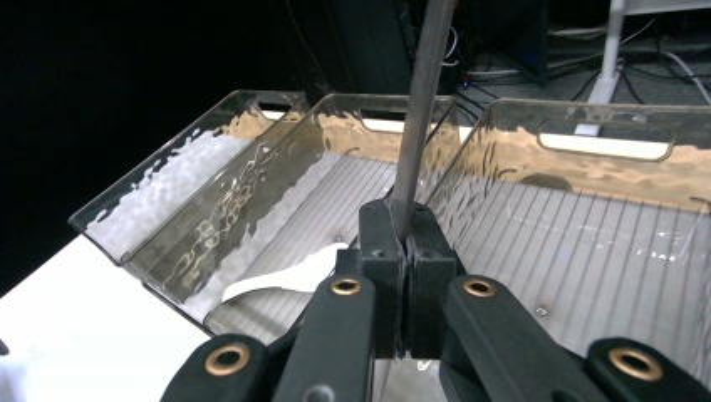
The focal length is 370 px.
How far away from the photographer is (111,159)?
87.2 centimetres

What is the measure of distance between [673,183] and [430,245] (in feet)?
0.897

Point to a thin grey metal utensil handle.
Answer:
[418, 118]

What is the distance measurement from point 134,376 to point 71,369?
88 millimetres

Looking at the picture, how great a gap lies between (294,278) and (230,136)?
0.297m

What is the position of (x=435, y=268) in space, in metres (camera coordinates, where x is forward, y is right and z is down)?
(0.077, 0.017, 0.014)

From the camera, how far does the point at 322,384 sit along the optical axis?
4.8 centimetres

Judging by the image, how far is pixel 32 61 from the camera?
72.8cm

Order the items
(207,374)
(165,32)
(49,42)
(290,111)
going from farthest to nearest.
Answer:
(165,32), (49,42), (290,111), (207,374)

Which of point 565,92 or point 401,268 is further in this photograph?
point 565,92

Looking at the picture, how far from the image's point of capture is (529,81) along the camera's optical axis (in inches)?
62.46

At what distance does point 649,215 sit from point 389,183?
8.48 inches

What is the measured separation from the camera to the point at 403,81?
140.2 cm

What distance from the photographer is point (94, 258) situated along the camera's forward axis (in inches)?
18.63

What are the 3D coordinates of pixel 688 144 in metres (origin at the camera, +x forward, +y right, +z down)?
(0.236, 0.217, -0.037)

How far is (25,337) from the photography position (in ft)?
1.335

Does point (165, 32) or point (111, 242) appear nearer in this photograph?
point (111, 242)

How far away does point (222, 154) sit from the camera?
522mm
